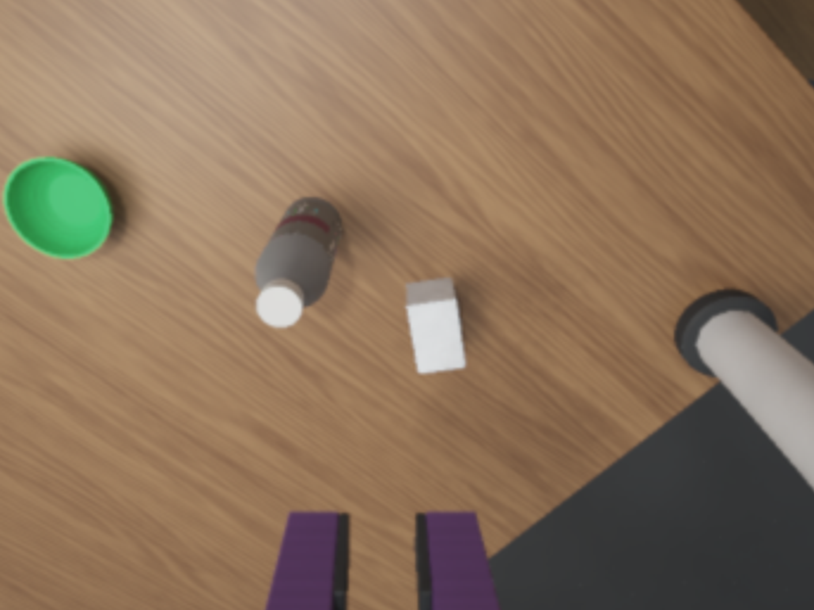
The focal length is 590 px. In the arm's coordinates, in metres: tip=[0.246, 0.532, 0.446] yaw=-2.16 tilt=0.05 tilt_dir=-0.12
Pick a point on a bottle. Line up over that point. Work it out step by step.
Bottle: at (297, 259)
Where the gripper would land: (393, 127)
Error right in the picture ≈ -0.068 m
Error up in the picture ≈ -0.071 m
Picture right, in the arm's axes = (cos(yaw), sin(yaw)) = (cos(-2.16), sin(-2.16)) = (-0.556, -0.831)
Picture up, in the arm's axes = (-sin(yaw), cos(yaw)) = (0.831, -0.556)
Move = error right · picture right + error up · picture up = -0.068 · (-0.556, -0.831) + (-0.071) · (0.831, -0.556) = (-0.021, 0.096) m
New position = tip + move = (0.246, 0.532) + (-0.021, 0.096) = (0.225, 0.628) m
Length of the move = √((-0.021)² + 0.096²) = 0.098 m
Lined up already (within 0.02 m)? 0.098 ≥ 0.02, so no
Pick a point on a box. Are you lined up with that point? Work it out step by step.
Box: at (435, 326)
Where the gripper would land: (393, 127)
Error right in the picture ≈ 0.038 m
Error up in the picture ≈ -0.171 m
Picture right, in the arm's axes = (cos(yaw), sin(yaw)) = (cos(-2.16), sin(-2.16)) = (-0.556, -0.831)
Picture up, in the arm's axes = (-sin(yaw), cos(yaw)) = (0.831, -0.556)
Move = error right · picture right + error up · picture up = 0.038 · (-0.556, -0.831) + (-0.171) · (0.831, -0.556) = (-0.163, 0.063) m
New position = tip + move = (0.246, 0.532) + (-0.163, 0.063) = (0.083, 0.595) m
Length of the move = √((-0.163)² + 0.063²) = 0.175 m
Lined up (within 0.02 m)? 0.175 ≥ 0.02, so no
